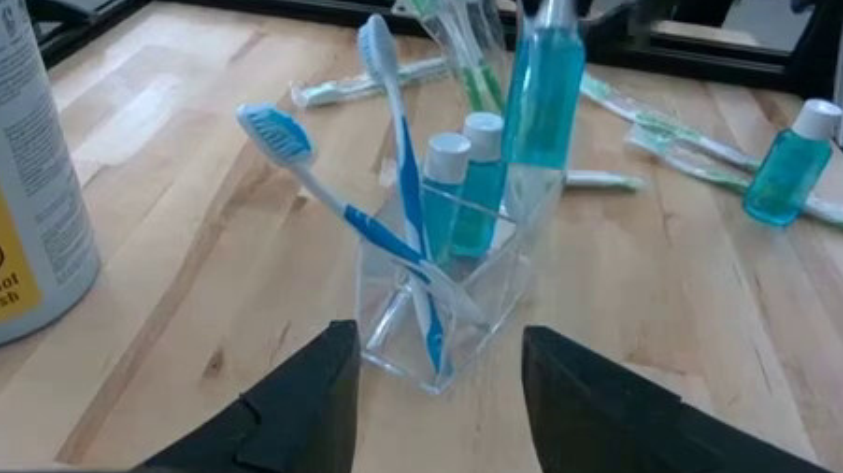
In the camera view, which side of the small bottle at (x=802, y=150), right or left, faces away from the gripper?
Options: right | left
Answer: right
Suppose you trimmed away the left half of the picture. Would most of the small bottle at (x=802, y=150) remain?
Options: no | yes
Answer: yes
